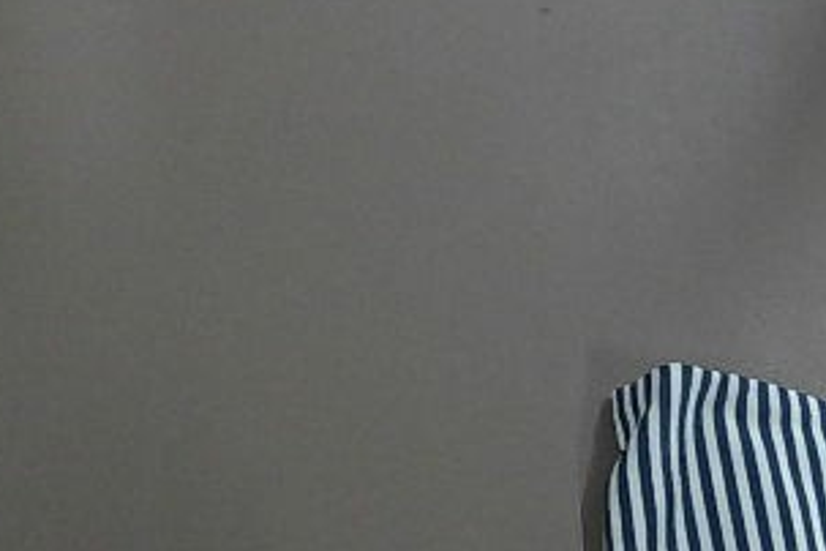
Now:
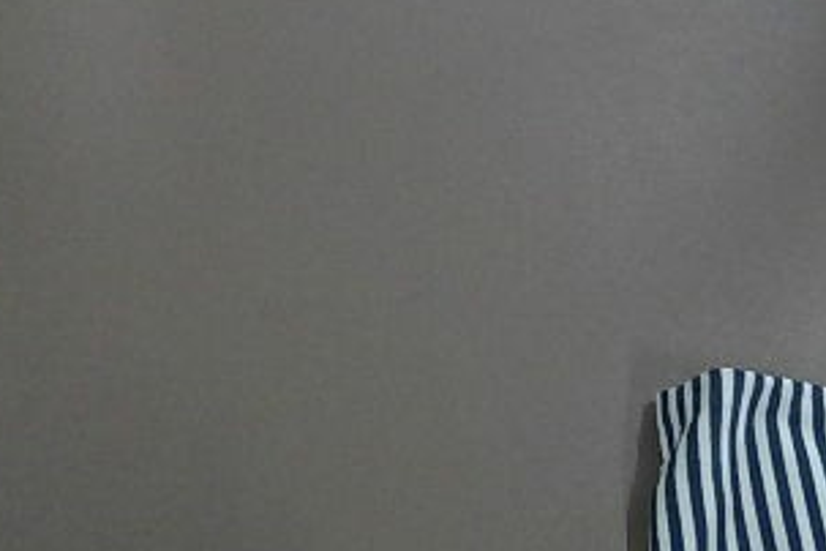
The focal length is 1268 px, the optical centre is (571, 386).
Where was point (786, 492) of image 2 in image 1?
[732, 482]
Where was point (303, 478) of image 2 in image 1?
[273, 485]
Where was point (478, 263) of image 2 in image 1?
[439, 280]
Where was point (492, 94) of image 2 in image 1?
[454, 120]
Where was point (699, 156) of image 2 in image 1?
[651, 177]
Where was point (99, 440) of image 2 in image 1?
[81, 451]
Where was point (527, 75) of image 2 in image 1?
[488, 101]
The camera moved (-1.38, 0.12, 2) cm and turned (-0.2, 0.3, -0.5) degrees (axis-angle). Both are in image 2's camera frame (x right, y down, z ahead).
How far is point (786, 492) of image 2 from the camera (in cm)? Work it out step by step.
In image 1: (732, 482)
Lens distortion: small
With the camera's turn undone = (732, 482) rotated by (0.2, -0.3, 0.5) degrees = (724, 479)
Shift in x = 724 − 786 = -62 px
Pixels from centre = 724 − 571 = 153 px
Depth = (focal length × move right − pixels from centre × move ahead) / shift = (1268 × (-1.38) − 153 × 2) / (-62) = (-1749.84 − 306) / (-62) = -2055.84 / (-62) = 33.2 cm
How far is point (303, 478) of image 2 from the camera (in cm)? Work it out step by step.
In image 1: (273, 485)
Lens distortion: small
With the camera's turn undone = (273, 485) rotated by (0.2, -0.3, 0.5) degrees = (265, 478)
Shift in x = 265 − 303 = -38 px
Pixels from centre = 265 − 571 = -306 px
Depth = (focal length × move right − pixels from centre × move ahead) / shift = (1268 × (-1.38) − (-306) × 2) / (-38) = (-1749.84 − (-612)) / (-38) = -1137.84 / (-38) = 29.9 cm
